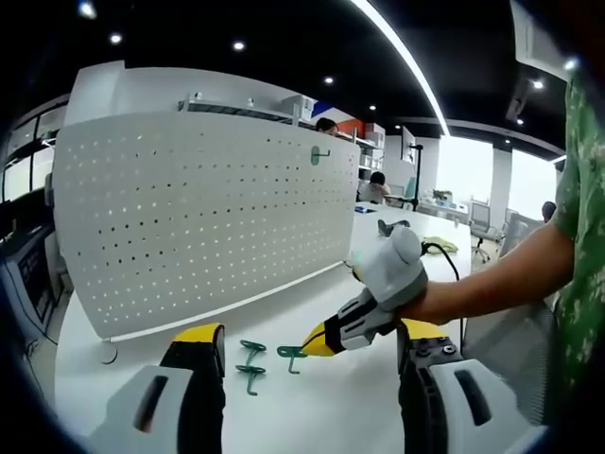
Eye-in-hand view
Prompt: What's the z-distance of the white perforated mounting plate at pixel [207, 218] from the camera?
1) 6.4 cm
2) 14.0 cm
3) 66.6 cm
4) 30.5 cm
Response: 4) 30.5 cm

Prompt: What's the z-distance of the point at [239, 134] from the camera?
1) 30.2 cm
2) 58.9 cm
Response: 1) 30.2 cm

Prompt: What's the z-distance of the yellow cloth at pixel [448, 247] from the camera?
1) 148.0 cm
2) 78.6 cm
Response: 2) 78.6 cm

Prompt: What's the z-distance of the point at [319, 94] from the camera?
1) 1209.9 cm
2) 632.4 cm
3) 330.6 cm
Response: 3) 330.6 cm

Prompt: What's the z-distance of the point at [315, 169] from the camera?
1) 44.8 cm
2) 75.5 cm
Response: 1) 44.8 cm

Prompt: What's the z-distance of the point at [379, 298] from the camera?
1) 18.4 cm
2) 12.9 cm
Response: 1) 18.4 cm

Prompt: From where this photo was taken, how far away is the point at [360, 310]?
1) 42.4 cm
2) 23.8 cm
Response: 2) 23.8 cm

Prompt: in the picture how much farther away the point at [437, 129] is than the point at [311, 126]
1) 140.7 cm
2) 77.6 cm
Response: 1) 140.7 cm

